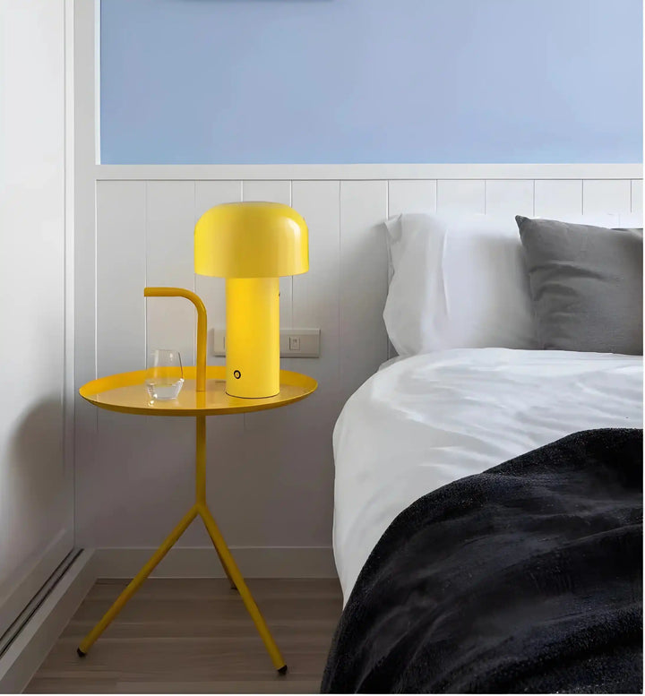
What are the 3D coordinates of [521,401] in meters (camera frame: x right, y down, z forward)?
(0.31, 0.08, 0.97)

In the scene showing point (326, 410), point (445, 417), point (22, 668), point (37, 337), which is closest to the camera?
point (445, 417)

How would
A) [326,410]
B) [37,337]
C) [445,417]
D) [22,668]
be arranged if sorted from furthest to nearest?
[326,410] → [37,337] → [22,668] → [445,417]

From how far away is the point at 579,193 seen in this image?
185 cm

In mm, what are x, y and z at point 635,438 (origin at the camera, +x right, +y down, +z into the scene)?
(318, 92, 642)

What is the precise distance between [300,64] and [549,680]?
6.05 ft

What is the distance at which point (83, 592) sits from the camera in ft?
5.75

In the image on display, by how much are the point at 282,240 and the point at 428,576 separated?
1027 mm

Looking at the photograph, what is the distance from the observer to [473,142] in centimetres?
191

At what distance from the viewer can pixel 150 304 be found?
1.84 metres

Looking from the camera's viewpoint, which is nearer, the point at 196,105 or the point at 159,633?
the point at 159,633

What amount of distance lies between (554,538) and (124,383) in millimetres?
1382

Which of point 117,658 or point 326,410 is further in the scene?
point 326,410

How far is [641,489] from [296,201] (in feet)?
4.71

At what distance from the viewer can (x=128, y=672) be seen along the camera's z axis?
139 centimetres

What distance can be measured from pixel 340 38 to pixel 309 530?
1.46 meters

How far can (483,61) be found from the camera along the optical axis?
1.89 m

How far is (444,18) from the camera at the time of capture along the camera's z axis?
187 cm

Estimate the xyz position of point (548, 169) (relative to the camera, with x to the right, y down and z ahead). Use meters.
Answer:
(0.66, -0.52, 1.84)

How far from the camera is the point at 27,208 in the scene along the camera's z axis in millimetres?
1510

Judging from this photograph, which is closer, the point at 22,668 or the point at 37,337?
the point at 22,668

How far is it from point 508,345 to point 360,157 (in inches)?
29.3

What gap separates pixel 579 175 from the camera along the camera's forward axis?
1848 mm
